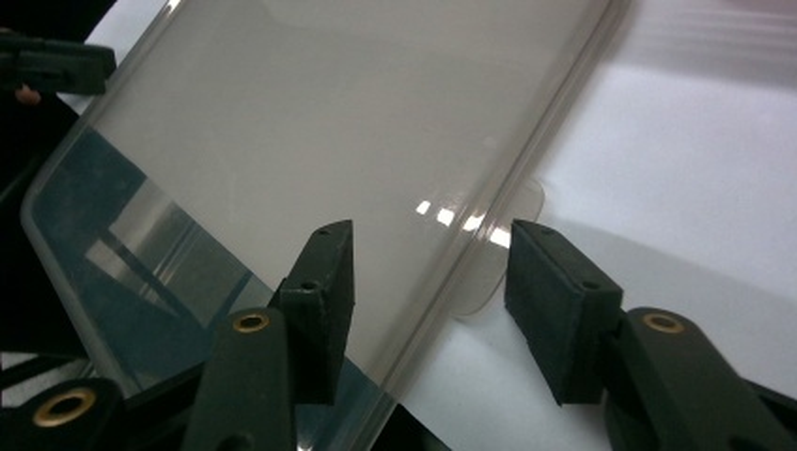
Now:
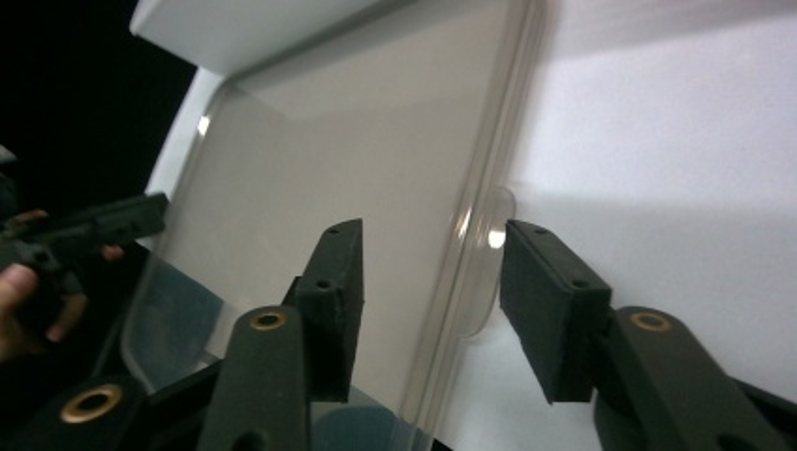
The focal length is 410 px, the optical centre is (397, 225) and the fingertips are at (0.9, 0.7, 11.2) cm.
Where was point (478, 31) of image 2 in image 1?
[551, 7]
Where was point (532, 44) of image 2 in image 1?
[604, 40]
